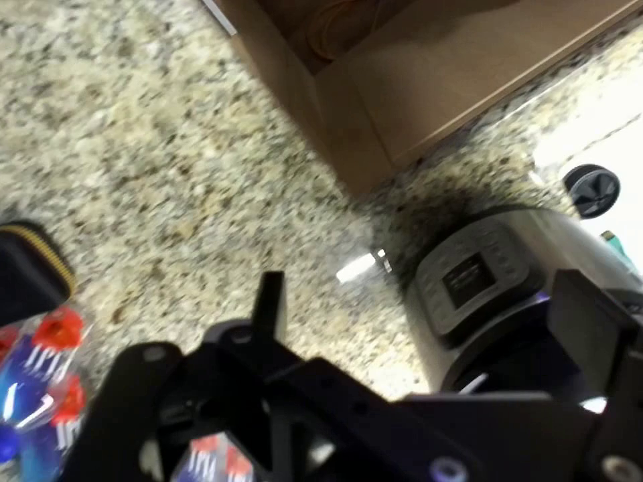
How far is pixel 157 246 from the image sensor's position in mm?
535

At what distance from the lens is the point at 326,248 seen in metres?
0.553

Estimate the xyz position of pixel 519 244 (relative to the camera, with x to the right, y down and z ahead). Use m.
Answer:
(0.177, 0.003, 0.436)

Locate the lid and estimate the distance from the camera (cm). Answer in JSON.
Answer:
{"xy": [514, 359], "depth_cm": 36.9}

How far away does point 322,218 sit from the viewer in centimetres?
53.3

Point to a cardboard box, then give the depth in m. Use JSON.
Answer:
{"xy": [360, 127], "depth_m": 0.766}

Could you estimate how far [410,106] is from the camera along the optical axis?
2.314 feet

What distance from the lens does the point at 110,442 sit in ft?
0.274

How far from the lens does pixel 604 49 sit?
1.509 ft

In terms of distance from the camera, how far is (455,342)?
0.416m

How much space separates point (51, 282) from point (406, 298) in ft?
1.207

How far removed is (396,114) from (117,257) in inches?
16.80

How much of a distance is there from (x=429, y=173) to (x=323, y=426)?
456 millimetres

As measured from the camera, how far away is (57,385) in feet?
1.611

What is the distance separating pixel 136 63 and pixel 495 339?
0.384m

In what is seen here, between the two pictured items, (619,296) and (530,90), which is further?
(530,90)

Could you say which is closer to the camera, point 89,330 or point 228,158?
point 228,158

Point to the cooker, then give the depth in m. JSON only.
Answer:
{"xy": [542, 241], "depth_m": 0.438}

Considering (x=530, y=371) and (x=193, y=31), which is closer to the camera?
(x=530, y=371)

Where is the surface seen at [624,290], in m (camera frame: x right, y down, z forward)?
(0.240, 0.040, 0.385)
